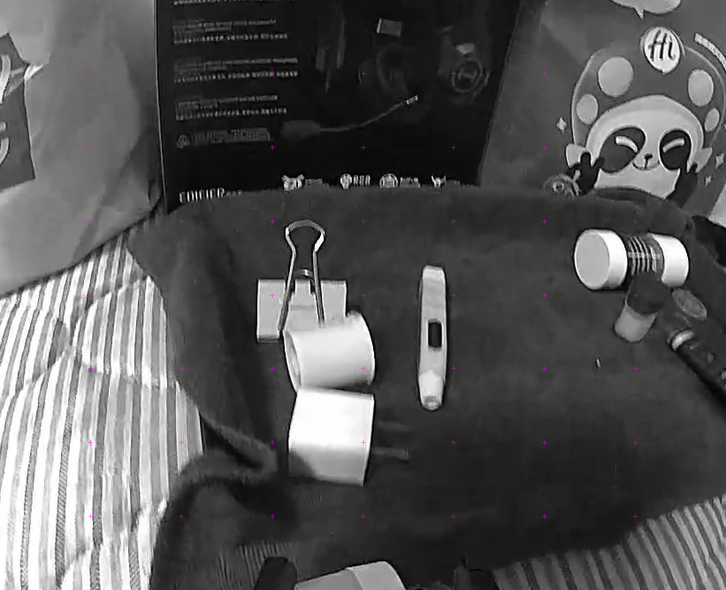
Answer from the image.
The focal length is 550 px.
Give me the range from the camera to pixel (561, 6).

approximately 285 millimetres

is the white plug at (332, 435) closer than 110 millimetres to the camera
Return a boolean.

false

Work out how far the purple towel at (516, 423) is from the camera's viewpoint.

approximately 226 millimetres

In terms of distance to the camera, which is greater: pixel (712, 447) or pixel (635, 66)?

pixel (635, 66)

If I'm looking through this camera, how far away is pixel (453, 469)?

approximately 203 millimetres

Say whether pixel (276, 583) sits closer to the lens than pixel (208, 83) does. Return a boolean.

true

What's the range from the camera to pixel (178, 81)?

approximately 280 millimetres

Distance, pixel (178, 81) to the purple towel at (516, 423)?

approximately 253 millimetres

